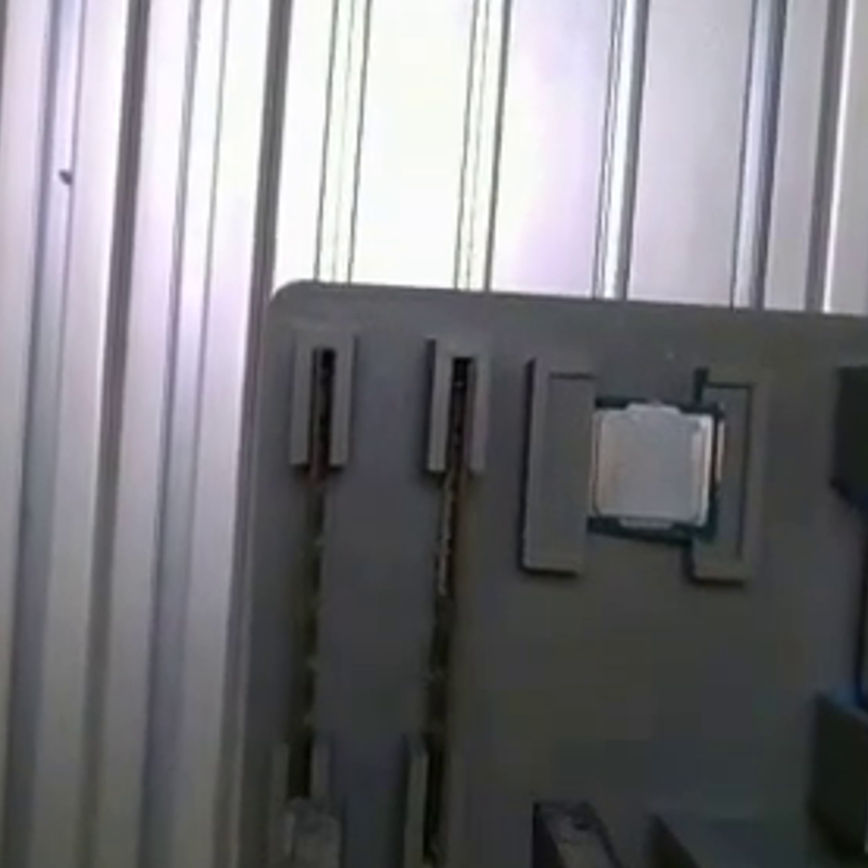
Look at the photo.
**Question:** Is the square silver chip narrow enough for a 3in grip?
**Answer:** yes

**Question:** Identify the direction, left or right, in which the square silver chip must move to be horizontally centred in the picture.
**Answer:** left

